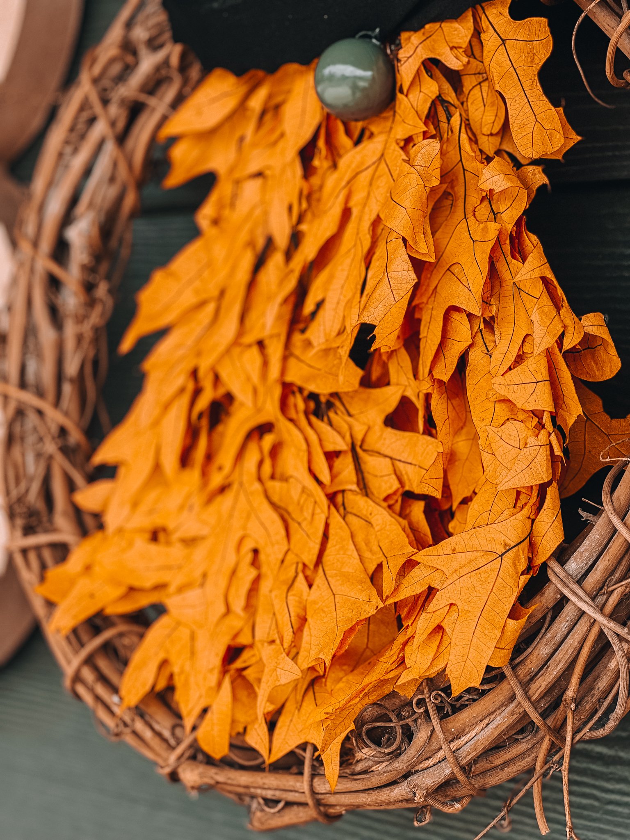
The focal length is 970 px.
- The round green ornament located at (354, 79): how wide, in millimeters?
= 32
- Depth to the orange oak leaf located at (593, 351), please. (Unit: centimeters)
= 36.7
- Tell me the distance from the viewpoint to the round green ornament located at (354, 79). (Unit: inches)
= 15.4
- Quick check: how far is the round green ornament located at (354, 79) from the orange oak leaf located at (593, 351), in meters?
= 0.145
